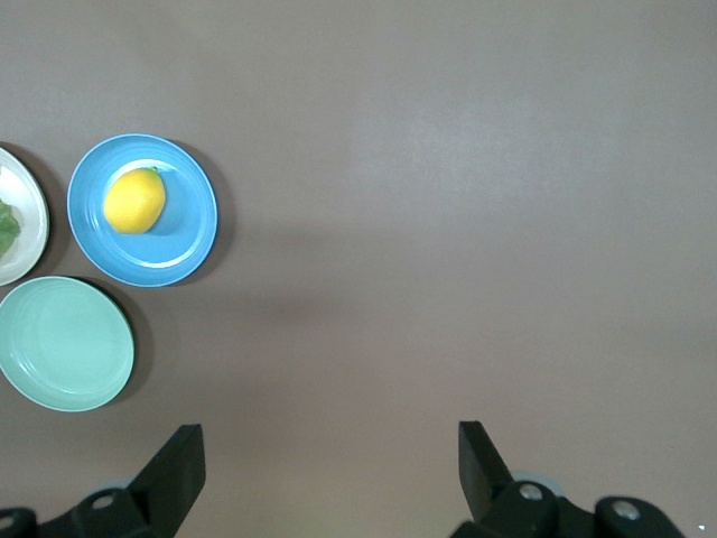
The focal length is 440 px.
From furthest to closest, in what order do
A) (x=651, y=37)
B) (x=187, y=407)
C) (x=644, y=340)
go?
(x=187, y=407)
(x=644, y=340)
(x=651, y=37)

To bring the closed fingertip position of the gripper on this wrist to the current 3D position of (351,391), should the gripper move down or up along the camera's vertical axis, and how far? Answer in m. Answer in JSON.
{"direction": "down", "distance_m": 0.113}

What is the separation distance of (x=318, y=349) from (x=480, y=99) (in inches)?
15.54

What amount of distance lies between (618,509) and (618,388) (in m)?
0.600

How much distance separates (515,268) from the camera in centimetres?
58.0

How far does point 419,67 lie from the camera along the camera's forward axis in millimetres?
542

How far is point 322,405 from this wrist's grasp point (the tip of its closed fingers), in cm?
48.5

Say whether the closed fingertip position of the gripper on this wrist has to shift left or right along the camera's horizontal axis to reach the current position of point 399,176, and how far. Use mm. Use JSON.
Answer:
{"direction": "right", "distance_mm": 60}

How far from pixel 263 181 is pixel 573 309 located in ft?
1.480

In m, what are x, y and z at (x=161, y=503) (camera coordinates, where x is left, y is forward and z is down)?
(0.055, 0.117, 0.064)

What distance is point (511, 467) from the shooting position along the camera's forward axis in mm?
629

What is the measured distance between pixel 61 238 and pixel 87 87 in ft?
0.684

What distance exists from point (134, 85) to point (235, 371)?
41.0 cm

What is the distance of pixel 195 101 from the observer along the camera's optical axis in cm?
56.3

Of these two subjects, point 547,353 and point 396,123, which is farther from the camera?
point 547,353

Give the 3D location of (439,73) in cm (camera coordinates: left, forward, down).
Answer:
(-9.8, 54.2, -24.8)

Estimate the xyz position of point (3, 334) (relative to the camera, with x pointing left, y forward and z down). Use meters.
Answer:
(0.505, 0.607, 0.090)

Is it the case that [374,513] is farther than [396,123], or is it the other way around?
[374,513]

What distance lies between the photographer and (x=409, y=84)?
1.791 ft

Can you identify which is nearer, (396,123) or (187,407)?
(396,123)

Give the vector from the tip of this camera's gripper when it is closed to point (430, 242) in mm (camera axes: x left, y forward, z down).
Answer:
(-103, 416, -97)

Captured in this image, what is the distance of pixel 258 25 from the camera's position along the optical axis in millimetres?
542

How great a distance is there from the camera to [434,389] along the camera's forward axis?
615 millimetres

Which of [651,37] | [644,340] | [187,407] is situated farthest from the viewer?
[187,407]

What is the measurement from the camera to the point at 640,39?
523 millimetres

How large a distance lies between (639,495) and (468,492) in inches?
26.37

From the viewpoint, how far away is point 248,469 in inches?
25.63
